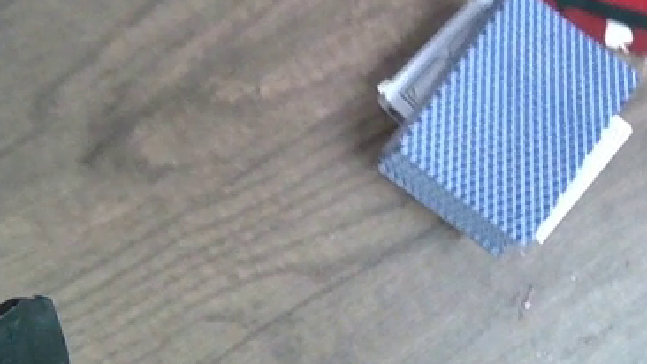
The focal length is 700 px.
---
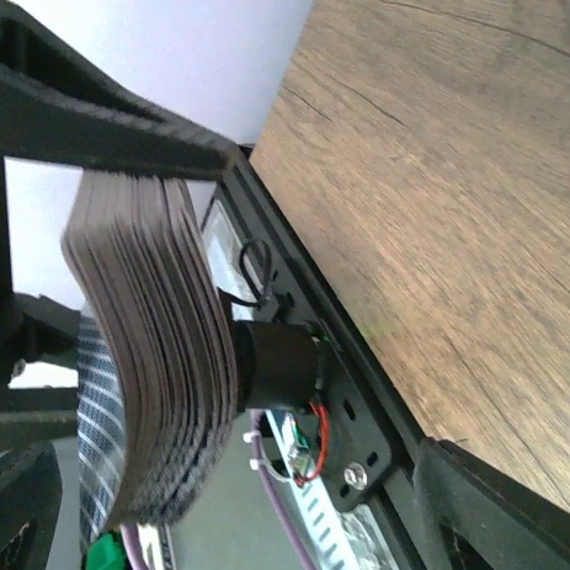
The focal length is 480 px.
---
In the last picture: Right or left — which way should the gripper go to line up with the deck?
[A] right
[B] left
B
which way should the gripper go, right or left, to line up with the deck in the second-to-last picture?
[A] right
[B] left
A
